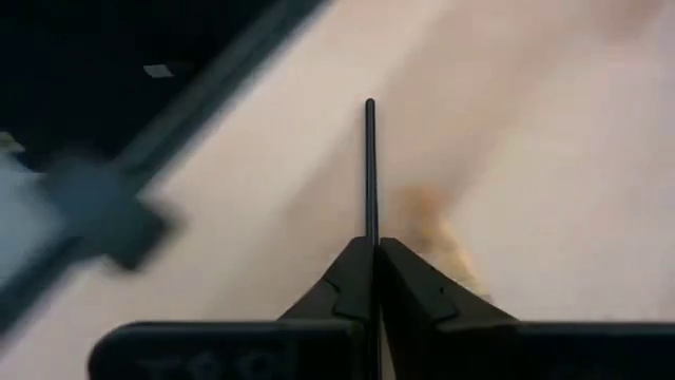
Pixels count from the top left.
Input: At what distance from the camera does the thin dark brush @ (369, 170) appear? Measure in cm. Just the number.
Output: 9.5
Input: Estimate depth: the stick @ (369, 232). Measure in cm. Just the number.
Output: 9.1
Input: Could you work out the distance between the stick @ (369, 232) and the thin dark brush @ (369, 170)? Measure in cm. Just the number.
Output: 1.7
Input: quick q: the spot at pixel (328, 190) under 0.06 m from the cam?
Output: nope
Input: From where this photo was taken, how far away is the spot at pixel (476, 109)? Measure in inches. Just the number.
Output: 3.9
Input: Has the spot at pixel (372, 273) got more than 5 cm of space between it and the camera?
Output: yep
